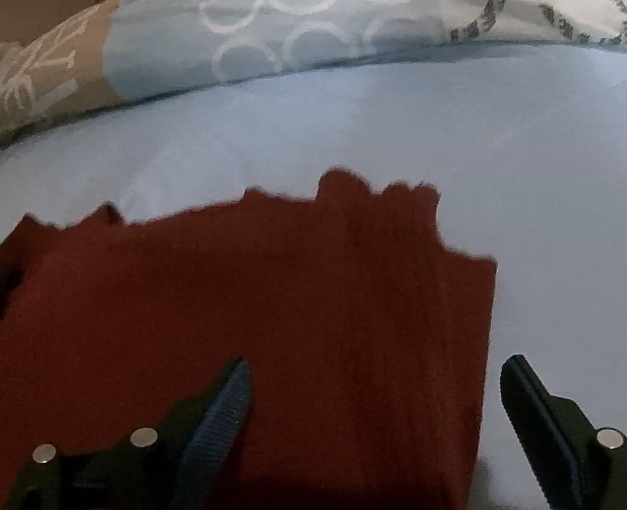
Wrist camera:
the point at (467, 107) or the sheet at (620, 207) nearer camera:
The sheet at (620, 207)
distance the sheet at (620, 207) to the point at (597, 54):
29.1cm
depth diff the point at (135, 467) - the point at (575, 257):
-11.6cm
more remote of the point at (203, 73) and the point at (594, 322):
The point at (203, 73)
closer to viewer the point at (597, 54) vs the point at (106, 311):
The point at (106, 311)
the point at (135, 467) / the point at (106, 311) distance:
16.1cm
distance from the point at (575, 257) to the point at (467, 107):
18.8cm
